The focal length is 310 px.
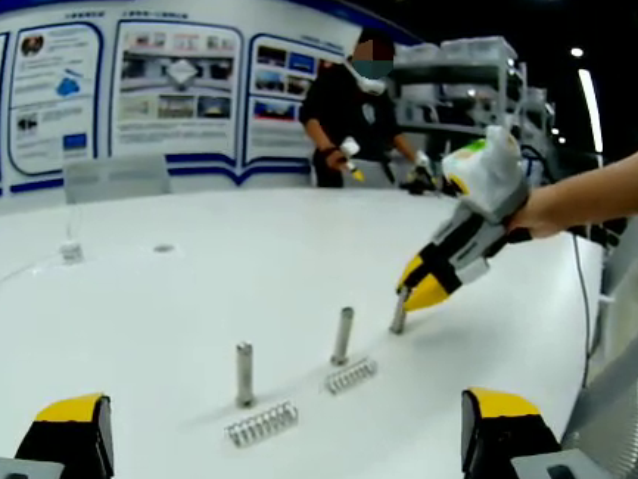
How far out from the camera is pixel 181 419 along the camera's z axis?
18.7 cm

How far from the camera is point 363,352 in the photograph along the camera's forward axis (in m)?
0.297

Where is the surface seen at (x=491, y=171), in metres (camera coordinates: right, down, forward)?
(0.154, -0.060, 0.243)

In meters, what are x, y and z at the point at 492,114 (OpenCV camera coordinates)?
(1.278, -0.900, 1.883)

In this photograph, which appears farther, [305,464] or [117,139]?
[117,139]

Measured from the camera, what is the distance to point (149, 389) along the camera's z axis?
0.677 feet

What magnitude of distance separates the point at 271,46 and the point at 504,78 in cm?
176.5

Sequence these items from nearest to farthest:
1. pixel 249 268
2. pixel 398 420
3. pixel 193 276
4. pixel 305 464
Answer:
1. pixel 305 464
2. pixel 398 420
3. pixel 193 276
4. pixel 249 268

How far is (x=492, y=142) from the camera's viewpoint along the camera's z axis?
23.4 centimetres

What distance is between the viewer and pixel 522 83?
2043mm

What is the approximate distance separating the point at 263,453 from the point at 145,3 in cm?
248.4

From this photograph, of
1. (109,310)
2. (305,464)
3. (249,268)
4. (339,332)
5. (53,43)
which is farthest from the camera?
(53,43)

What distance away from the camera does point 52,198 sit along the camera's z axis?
59.24 inches

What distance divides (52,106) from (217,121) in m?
1.218

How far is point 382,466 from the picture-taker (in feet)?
0.556

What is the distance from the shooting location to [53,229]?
1.802 ft

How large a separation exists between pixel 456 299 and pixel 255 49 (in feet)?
7.743

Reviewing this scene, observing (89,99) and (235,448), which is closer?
(235,448)

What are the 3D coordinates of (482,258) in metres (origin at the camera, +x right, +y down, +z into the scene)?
(0.155, 0.017, 0.266)

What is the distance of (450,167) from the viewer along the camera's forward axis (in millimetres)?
276

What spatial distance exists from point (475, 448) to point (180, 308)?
336mm

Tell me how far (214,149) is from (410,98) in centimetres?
213.5
